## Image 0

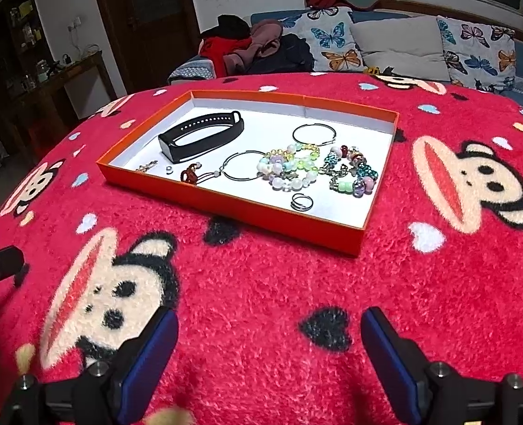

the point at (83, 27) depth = 182.9 centimeters
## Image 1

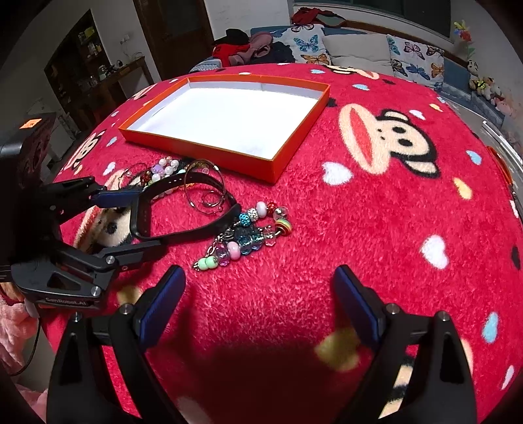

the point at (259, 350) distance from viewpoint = 10.5 centimeters
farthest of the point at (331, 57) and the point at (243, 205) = the point at (331, 57)
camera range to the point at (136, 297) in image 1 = 13.3 centimeters
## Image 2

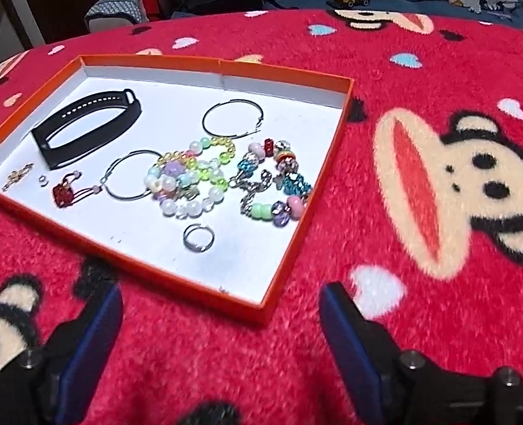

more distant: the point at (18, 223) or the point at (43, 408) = the point at (18, 223)
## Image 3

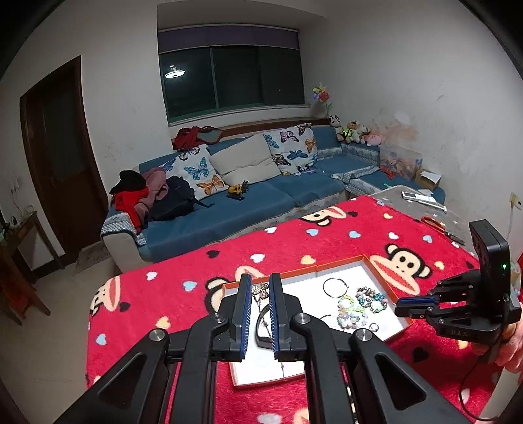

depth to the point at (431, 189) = 132.3 centimeters
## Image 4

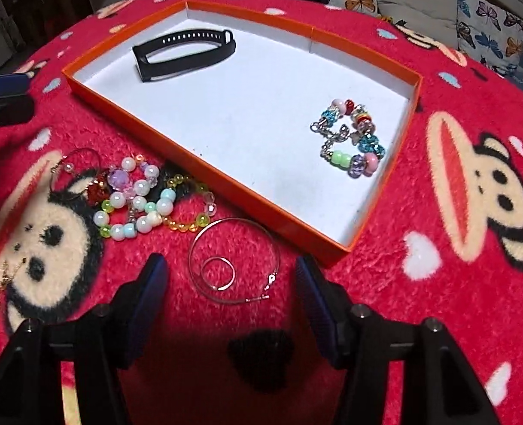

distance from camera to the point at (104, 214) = 13.9 centimeters
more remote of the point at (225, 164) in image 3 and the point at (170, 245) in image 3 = the point at (225, 164) in image 3
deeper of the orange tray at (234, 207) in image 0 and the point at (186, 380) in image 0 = the orange tray at (234, 207) in image 0
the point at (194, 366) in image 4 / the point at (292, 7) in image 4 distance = 44.5 centimeters
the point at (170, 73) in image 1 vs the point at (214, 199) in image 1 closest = the point at (214, 199) in image 1
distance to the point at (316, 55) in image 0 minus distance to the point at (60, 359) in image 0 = 129.4 centimeters
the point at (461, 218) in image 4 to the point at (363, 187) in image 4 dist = 8.3 centimeters
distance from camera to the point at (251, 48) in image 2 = 35.4 centimeters
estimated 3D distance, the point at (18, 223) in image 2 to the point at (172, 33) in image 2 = 32.1 centimeters
